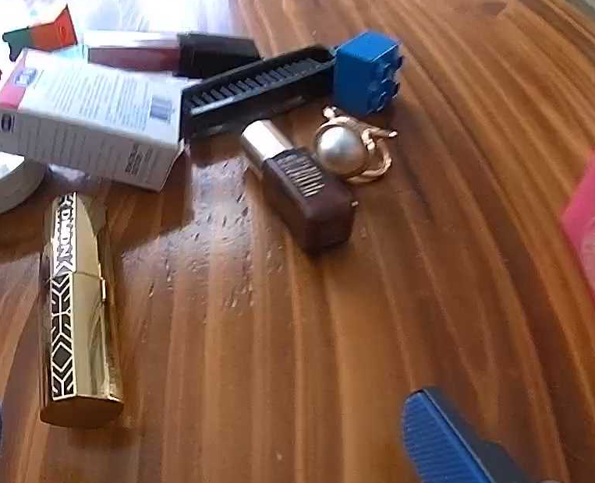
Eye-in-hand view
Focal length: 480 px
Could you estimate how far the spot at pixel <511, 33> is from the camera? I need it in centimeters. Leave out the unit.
32.5
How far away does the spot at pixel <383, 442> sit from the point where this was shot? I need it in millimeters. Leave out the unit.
127
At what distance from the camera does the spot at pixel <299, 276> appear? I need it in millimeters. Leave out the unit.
165
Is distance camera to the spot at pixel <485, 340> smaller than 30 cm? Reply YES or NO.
YES
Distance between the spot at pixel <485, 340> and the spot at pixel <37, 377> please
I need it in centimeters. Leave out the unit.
14.8
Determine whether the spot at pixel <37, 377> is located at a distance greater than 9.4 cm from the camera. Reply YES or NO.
YES
